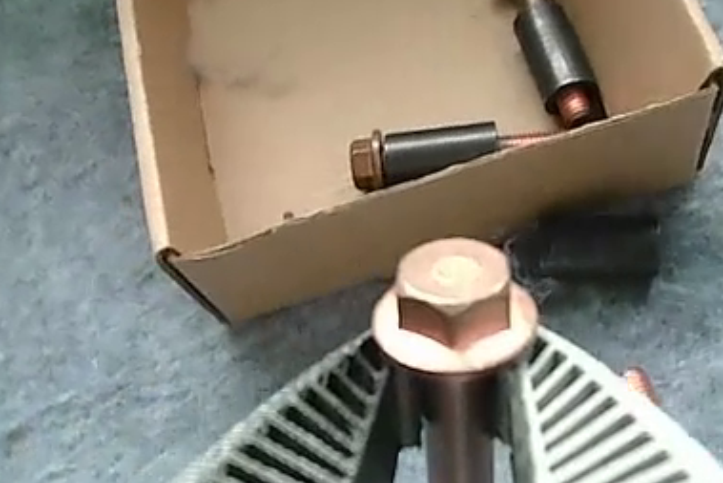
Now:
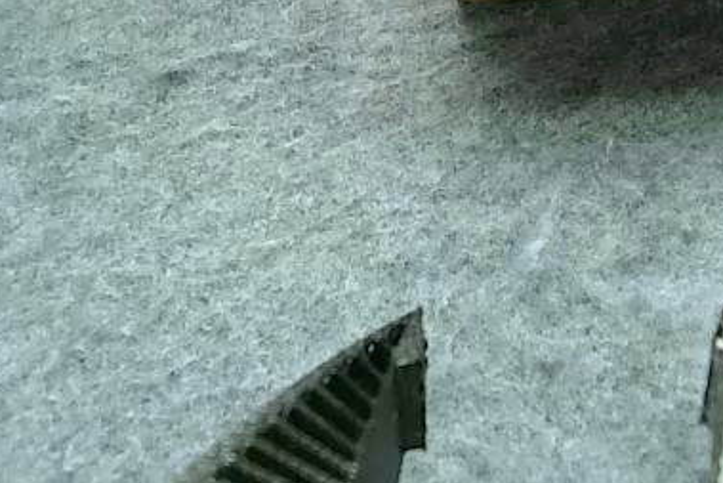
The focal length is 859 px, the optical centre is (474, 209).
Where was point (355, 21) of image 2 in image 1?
[150, 358]
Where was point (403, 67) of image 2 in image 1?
[191, 386]
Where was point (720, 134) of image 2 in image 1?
hidden
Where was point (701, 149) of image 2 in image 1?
hidden
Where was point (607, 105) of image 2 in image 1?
hidden
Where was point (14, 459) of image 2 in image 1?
out of view
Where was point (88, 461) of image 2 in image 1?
out of view
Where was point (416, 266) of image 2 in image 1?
out of view
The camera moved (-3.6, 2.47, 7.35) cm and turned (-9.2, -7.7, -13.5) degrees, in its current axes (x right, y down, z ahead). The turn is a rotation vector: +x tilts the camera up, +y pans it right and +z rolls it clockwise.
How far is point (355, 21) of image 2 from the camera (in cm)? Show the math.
In image 1: (150, 358)
Lens distortion: small
Corrected for the turn = (150, 358) rotated by (9.2, 7.7, 13.5) degrees = (269, 154)
Shift in y = 154 − 21 = 133 px
Pixels from centre = 154 − 209 = -55 px
Depth = (focal length × move down − pixels from centre × move ahead) ÷ shift = (859 × 2.47 − (-55) × 7.35) ÷ 133 = (2121.73 − (-404.25)) ÷ 133 = 2525.98 ÷ 133 = 19.0 cm
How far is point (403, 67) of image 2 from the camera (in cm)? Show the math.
In image 1: (191, 386)
Lens distortion: small
Corrected for the turn = (191, 386) rotated by (9.2, 7.7, 13.5) degrees = (301, 189)
Shift in y = 189 − 67 = 122 px
Pixels from centre = 189 − 209 = -20 px
Depth = (focal length × move down − pixels from centre × move ahead) ÷ shift = (859 × 2.47 − (-20) × 7.35) ÷ 122 = (2121.73 − (-147)) ÷ 122 = 2268.73 ÷ 122 = 18.6 cm
